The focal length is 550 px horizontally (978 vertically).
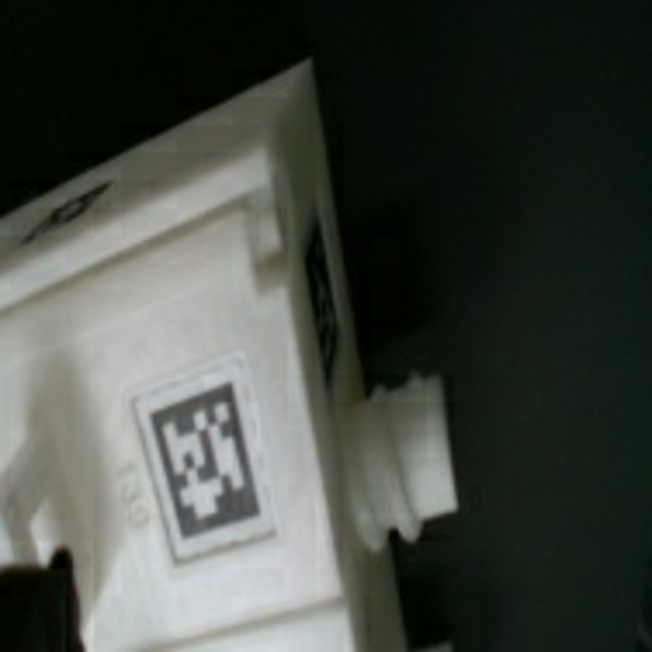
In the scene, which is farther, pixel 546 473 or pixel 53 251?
pixel 546 473

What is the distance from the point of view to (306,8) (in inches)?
5.98

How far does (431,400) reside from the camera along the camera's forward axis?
139 mm

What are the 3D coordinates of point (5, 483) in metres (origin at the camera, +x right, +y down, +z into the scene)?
(-0.066, 0.018, 0.114)

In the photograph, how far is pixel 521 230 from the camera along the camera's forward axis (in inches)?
6.26

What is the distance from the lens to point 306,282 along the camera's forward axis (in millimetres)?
125

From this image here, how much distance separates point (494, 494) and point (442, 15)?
0.09m

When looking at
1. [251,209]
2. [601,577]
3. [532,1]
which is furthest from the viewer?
[601,577]

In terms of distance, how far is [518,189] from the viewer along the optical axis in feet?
0.51

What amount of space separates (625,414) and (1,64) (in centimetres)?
19.9

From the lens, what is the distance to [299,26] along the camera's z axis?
0.502 feet

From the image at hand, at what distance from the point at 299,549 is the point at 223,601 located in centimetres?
2.1

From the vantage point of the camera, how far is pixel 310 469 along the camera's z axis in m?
0.12

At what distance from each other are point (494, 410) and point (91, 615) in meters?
0.12

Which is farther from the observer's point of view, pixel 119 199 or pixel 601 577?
pixel 601 577

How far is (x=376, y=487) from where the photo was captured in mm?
139

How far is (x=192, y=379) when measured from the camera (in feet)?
0.38

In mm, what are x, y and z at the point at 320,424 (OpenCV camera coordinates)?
(-1, 12, 122)

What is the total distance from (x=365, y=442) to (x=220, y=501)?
0.04 meters

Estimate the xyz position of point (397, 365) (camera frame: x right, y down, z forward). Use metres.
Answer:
(0.023, 0.007, 0.174)

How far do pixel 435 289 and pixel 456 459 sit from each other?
34 mm

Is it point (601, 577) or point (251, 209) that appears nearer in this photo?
point (251, 209)

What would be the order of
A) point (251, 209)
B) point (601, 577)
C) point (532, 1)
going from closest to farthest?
point (251, 209), point (532, 1), point (601, 577)
